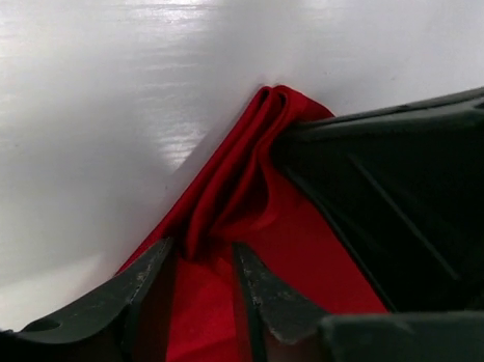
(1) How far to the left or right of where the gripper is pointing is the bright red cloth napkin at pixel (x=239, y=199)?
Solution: Right: 14 mm.
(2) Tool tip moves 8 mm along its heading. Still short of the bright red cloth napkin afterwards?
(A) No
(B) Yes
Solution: B
